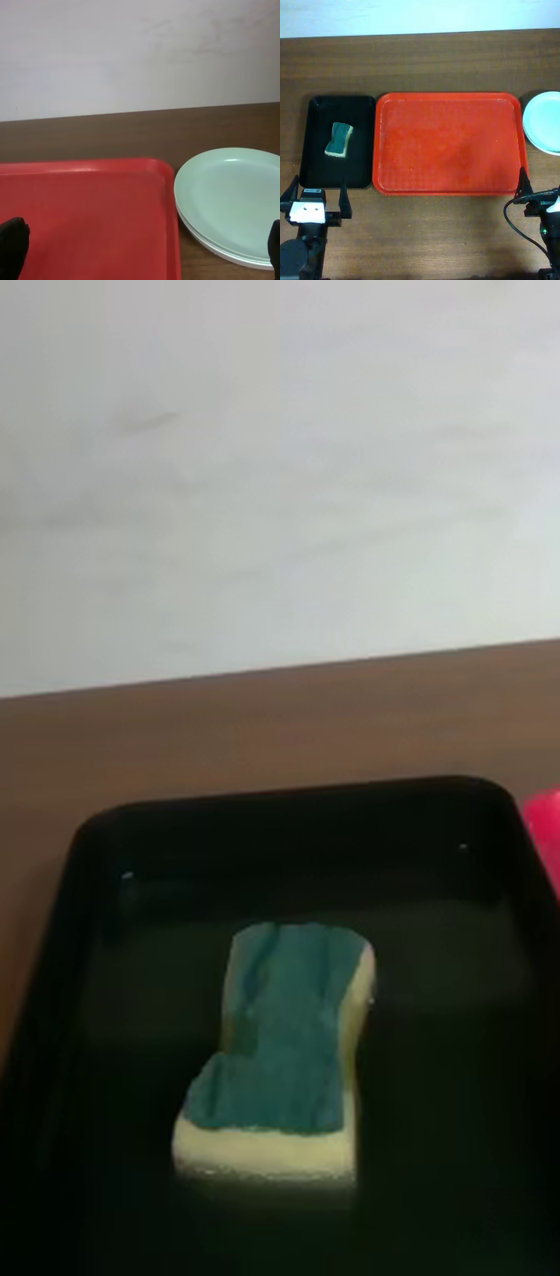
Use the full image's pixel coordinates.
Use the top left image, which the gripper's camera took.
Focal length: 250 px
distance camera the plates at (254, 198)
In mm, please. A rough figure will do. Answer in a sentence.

I'd say 320 millimetres.

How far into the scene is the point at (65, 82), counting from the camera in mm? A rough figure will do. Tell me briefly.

About 606 millimetres.

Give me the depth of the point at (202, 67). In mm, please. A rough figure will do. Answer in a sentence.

The camera is 577 millimetres from the point at (202, 67).

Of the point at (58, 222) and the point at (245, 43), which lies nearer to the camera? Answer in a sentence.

The point at (58, 222) is nearer the lens.

